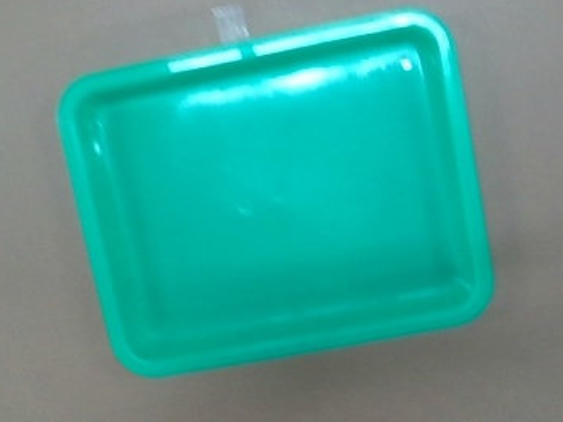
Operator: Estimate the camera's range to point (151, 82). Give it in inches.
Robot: 20.6
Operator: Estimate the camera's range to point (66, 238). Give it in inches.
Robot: 22.4
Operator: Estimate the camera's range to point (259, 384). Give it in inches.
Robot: 22.7
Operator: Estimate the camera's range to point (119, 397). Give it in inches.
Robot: 23.3
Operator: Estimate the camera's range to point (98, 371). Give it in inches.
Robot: 23.2
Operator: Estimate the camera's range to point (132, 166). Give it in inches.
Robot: 21.6
